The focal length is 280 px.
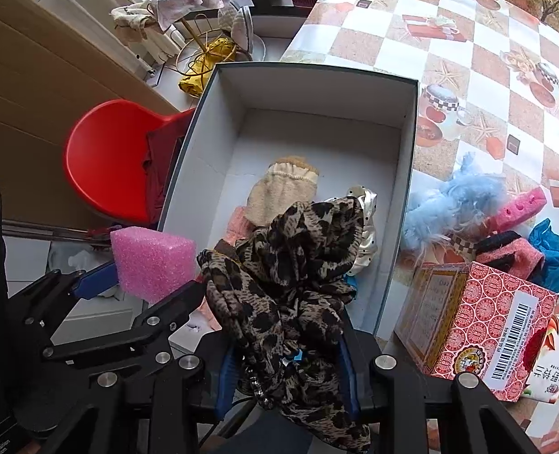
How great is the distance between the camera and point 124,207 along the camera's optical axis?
578mm

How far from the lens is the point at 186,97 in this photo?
106.3 centimetres

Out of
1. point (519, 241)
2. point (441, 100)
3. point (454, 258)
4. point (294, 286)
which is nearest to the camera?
point (294, 286)

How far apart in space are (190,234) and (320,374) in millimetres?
229

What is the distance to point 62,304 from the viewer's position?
0.140 metres

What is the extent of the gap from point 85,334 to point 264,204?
3.088 ft

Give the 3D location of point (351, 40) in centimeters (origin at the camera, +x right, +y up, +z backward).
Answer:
(9.9, 26.5, -32.1)

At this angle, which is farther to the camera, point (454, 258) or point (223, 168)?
point (223, 168)

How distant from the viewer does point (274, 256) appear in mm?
97

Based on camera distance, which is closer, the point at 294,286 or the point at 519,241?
the point at 294,286

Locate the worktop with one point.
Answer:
(511,64)

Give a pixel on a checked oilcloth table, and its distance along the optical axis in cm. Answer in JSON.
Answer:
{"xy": [488, 47], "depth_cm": 26.5}

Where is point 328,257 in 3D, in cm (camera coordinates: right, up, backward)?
(1.8, -1.1, -9.9)

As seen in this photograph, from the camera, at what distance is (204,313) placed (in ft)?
1.010

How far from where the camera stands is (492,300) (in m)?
0.121

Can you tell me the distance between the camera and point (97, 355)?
10.4 centimetres

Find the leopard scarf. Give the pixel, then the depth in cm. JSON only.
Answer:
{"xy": [290, 281], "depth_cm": 9.8}

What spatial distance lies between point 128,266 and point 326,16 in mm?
430

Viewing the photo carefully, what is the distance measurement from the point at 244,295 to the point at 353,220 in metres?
0.046

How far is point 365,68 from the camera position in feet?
1.026
